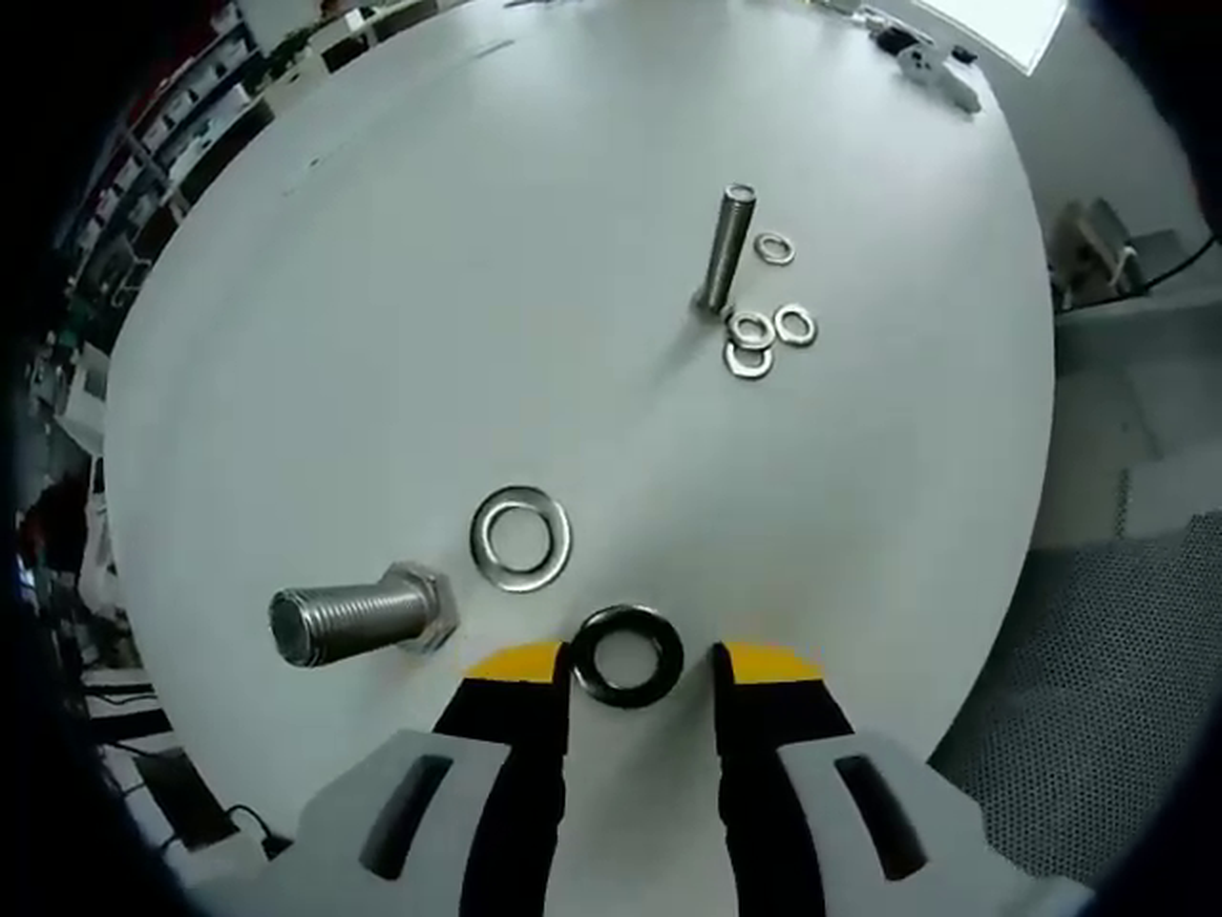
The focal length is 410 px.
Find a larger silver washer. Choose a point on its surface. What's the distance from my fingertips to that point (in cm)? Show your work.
Where the fingertips would meet: at (630, 622), depth ≈ 12.4 cm
Larger silver washer: at (506, 577), depth ≈ 12.9 cm
Ahead = object depth - fingertip depth = 12.9 - 12.4 = 0.5 cm
Right of the fingertips ≈ -4.2 cm
Down from the fingertips ≈ -1.2 cm
Total distance = √(ahead² + right² + down²) = √(0.5² + (-4.2)² + (-1.2)²) = 4.4 cm
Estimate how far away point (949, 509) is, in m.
0.134
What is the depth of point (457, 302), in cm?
15.4
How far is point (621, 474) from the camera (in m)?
0.138
